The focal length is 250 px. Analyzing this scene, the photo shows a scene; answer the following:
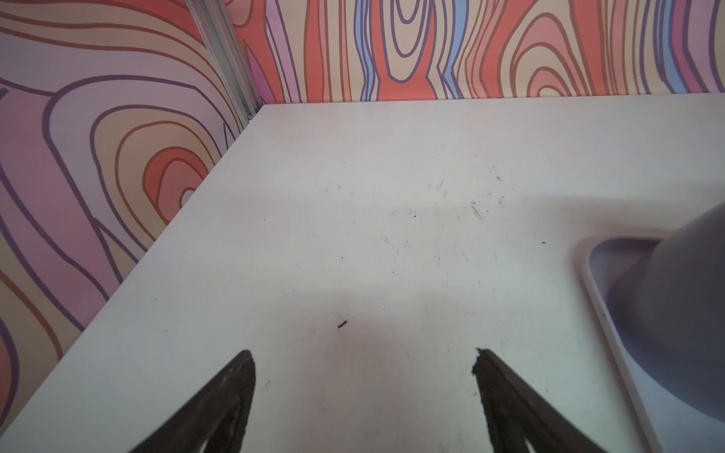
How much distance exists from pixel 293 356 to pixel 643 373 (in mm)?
207

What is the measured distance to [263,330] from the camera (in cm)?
18.4

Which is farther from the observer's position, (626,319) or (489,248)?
(489,248)

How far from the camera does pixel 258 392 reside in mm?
160

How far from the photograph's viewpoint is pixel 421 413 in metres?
0.144

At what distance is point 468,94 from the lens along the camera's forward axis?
397 mm

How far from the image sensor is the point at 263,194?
10.99 inches

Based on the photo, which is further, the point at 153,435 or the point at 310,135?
the point at 310,135

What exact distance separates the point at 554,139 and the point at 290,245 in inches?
12.03

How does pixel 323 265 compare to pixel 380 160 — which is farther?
pixel 380 160

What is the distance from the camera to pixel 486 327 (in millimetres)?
169

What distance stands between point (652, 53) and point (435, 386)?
47.8 centimetres

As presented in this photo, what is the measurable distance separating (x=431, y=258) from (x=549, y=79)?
13.54 inches

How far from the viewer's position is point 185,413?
0.221 feet

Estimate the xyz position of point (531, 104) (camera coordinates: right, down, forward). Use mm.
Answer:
(221, -146, 336)

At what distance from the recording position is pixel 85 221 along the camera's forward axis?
24.6 centimetres

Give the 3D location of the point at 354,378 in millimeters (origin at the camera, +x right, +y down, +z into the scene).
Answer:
(-7, 91, 159)
